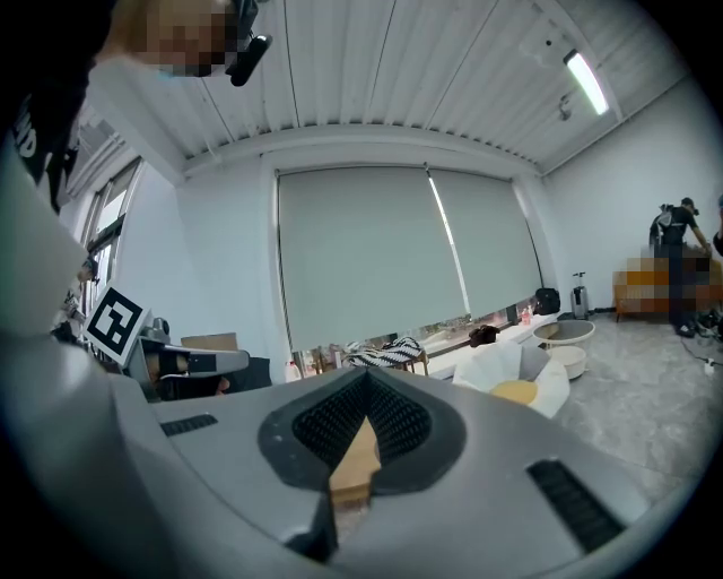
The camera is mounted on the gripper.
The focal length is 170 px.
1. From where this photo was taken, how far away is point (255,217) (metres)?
about 1.26 metres
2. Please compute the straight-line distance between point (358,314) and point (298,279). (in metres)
about 0.61 metres
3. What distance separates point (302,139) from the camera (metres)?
about 1.33 metres
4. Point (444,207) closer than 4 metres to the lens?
yep
